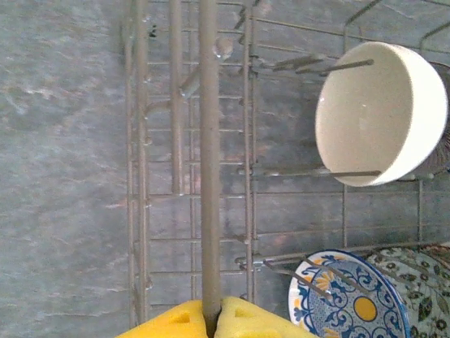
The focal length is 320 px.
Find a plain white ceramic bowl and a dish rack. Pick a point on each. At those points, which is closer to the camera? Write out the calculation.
Plain white ceramic bowl: at (381, 117), depth ≈ 25.6 cm
Dish rack: at (247, 176), depth ≈ 32.9 cm
Comparison: 25.6 < 32.9
Answer: plain white ceramic bowl
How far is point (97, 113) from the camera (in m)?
0.298
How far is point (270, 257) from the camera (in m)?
0.353
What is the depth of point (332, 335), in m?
0.304
